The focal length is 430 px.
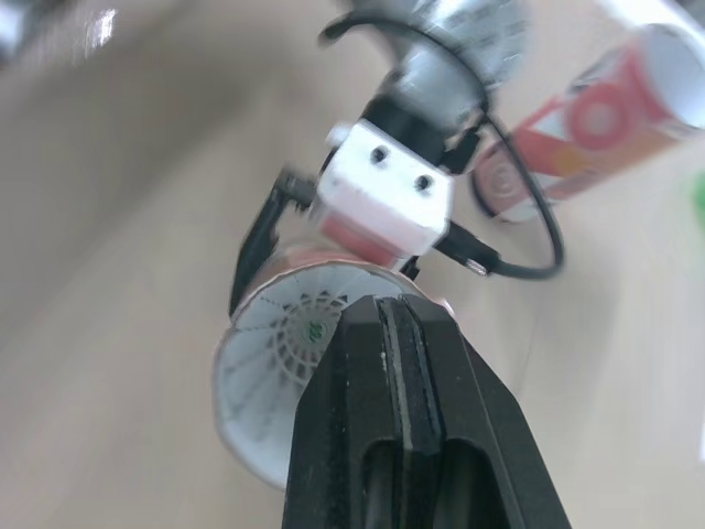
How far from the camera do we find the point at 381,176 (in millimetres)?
156

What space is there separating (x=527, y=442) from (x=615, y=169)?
260 millimetres

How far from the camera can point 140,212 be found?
0.788ft

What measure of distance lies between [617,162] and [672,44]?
0.218 feet

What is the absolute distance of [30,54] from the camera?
0.240 metres

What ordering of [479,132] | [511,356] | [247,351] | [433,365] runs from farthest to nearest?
[511,356] > [479,132] > [247,351] > [433,365]

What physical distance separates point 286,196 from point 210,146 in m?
0.097

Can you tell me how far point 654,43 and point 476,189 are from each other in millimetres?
142

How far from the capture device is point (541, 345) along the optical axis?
330 millimetres

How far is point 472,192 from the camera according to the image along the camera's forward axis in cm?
34.0

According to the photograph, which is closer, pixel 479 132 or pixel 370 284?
pixel 370 284

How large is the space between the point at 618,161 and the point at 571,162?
27 millimetres

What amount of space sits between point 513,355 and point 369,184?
0.719ft

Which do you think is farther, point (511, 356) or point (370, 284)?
point (511, 356)

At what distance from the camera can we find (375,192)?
0.154m

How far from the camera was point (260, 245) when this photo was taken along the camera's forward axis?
20.1 centimetres

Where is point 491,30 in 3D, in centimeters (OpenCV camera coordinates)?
(6.0, -10.3, 18.7)

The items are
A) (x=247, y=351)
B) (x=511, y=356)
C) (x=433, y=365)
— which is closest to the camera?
(x=433, y=365)

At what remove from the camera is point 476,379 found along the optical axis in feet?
0.218

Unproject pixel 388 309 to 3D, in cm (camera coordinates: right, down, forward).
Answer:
(0.6, 0.8, 8.1)

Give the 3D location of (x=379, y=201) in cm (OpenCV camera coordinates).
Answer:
(0.9, -2.3, 15.3)

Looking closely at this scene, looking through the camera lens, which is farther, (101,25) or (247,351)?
(101,25)

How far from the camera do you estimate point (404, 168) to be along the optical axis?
16.1cm
